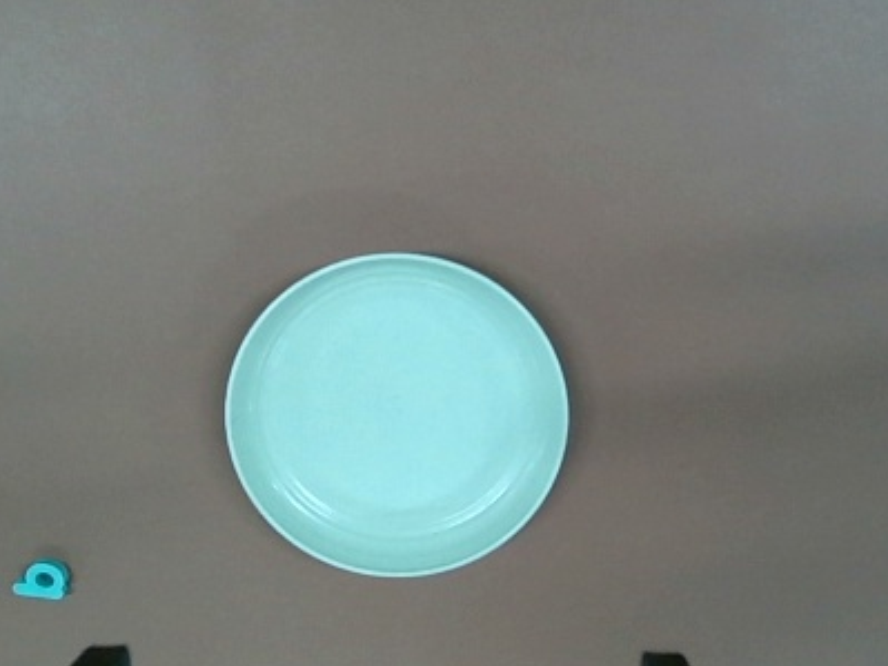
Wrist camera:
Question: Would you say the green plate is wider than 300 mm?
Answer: No

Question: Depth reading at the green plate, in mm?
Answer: 522

